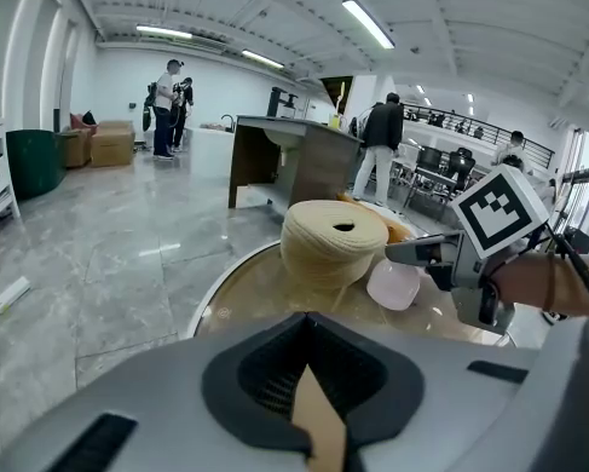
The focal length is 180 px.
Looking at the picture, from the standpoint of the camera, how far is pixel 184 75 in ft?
10.634

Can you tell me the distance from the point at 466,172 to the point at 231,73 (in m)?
6.075

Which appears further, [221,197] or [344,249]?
[221,197]

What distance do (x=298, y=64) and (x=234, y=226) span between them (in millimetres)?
5070

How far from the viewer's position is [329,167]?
0.942 meters

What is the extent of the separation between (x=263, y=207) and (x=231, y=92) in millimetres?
4631

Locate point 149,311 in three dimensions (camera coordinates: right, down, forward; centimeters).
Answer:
(-57.6, 30.8, 60.0)

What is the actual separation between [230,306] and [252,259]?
102 millimetres

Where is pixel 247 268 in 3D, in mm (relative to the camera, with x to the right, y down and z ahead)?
(-84, 57, 319)

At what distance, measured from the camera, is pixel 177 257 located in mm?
897

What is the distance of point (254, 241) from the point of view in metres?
1.199

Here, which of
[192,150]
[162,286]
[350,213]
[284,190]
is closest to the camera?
[350,213]

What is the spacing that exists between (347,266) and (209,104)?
5.685m

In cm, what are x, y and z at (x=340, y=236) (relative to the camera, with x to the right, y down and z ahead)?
(6.8, 0.1, 26.5)

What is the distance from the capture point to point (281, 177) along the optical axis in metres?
1.542

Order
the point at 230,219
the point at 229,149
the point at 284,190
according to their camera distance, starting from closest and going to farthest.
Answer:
1. the point at 230,219
2. the point at 284,190
3. the point at 229,149

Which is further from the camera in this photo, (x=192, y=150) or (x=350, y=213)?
(x=192, y=150)

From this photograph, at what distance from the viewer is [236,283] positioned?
29.2cm

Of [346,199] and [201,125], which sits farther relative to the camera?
[201,125]

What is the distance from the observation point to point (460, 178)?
2601mm

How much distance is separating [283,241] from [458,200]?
0.241m

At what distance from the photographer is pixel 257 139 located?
4.397 feet

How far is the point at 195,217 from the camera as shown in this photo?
128.5cm
